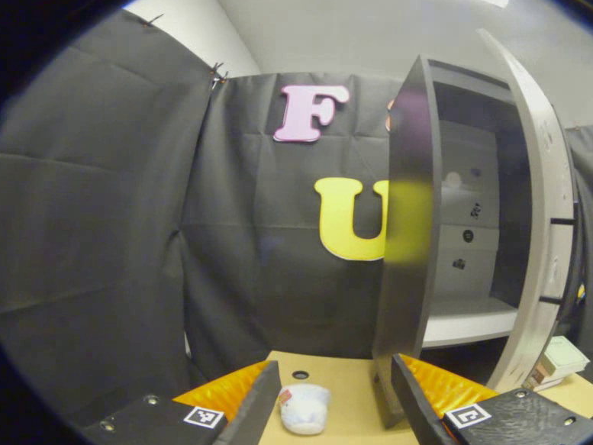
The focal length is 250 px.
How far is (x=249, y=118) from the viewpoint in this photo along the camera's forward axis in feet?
2.936

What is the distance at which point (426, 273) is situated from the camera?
339 millimetres

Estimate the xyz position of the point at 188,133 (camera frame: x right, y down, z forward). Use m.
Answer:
(-0.441, -0.405, 0.853)

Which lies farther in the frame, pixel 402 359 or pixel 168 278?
pixel 168 278

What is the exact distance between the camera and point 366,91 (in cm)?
85.7

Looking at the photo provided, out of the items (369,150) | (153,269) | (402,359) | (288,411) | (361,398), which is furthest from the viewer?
(369,150)

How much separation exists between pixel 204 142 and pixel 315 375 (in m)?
1.062

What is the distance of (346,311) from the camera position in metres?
0.798

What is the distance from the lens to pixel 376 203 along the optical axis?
80.9 centimetres

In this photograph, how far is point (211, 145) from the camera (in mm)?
885

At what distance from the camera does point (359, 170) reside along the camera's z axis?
2.722 ft

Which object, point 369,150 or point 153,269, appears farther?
point 369,150

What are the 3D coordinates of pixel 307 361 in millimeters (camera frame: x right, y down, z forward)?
(20, 583, 772)

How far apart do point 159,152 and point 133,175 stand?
0.492ft

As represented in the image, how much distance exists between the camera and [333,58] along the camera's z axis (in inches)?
51.69

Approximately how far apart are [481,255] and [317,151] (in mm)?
691

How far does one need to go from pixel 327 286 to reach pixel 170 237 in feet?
1.983

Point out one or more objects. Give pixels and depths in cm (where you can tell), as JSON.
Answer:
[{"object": "cabinet door", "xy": [539, 213]}, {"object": "wooden table", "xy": [344, 377], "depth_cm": 65.3}, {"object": "white shelf", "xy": [468, 320], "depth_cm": 40.8}]
